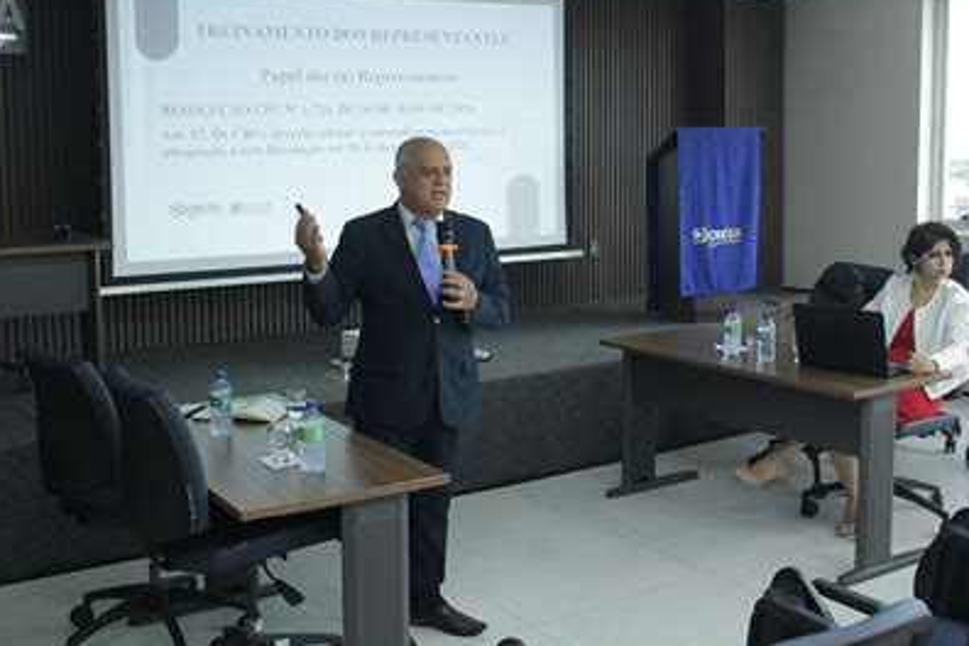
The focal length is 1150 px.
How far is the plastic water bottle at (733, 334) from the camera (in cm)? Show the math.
Edge pixels: (733, 308), (732, 355)
True size ≈ 19.8 cm
Size in pixels = √((733 - 732)² + (355 - 308)²) = 47 px
Depth = focal length × true size / size in pixels = 1150 × 19.8 / 47 = 484.5 cm
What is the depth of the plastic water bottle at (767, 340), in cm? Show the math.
Edge pixels: (767, 310), (767, 364)
True size ≈ 22.4 cm
Size in pixels = 364 - 310 = 54 px
Depth = focal length × true size / size in pixels = 1150 × 22.4 / 54 = 477.0 cm
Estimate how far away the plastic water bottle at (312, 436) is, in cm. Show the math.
Edge pixels: (310, 399), (311, 472)
True size ≈ 20.1 cm
Size in pixels = √((311 - 310)² + (472 - 399)²) = 73 px
Depth = focal length × true size / size in pixels = 1150 × 20.1 / 73 = 316.6 cm
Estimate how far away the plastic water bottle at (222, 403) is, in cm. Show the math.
Edge pixels: (221, 369), (219, 437)
True size ≈ 21.0 cm
Size in pixels = √((221 - 219)² + (437 - 369)²) = 68 px
Depth = focal length × true size / size in pixels = 1150 × 21.0 / 68 = 355.1 cm
